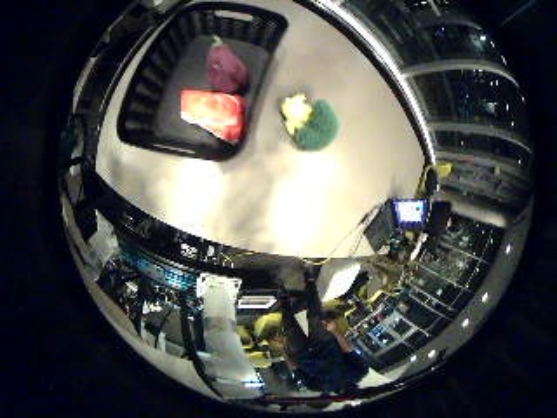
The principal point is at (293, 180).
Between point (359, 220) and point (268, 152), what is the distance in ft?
1.750

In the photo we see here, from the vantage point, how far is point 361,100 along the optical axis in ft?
1.507

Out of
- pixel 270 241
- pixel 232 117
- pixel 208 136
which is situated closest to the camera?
pixel 232 117

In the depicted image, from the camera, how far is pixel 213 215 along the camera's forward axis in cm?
32.5

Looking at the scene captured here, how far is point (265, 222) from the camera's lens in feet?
1.291

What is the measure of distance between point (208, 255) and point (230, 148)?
654 mm

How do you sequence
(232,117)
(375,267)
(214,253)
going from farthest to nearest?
(375,267) > (214,253) > (232,117)

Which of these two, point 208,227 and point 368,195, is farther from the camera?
point 368,195

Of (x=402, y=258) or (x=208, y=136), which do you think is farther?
(x=402, y=258)

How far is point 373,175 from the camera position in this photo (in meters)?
0.566

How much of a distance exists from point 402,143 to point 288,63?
77.5cm

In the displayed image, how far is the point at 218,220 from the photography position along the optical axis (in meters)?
0.333

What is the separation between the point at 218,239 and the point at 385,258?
6.242 feet

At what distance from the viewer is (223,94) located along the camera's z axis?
0.774 ft

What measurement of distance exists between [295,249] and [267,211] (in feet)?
0.682

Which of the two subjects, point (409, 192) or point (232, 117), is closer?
point (232, 117)

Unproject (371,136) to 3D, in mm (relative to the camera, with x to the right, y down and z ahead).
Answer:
(336, -172, 517)

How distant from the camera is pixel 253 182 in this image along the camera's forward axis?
35.8 cm

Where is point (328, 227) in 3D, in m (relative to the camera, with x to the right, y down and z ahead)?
(0.132, 0.212, 0.506)

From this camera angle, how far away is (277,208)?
0.402 metres

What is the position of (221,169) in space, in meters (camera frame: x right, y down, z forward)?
(-0.197, -0.015, 0.318)

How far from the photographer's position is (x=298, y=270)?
4.485 ft

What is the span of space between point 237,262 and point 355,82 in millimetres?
1601
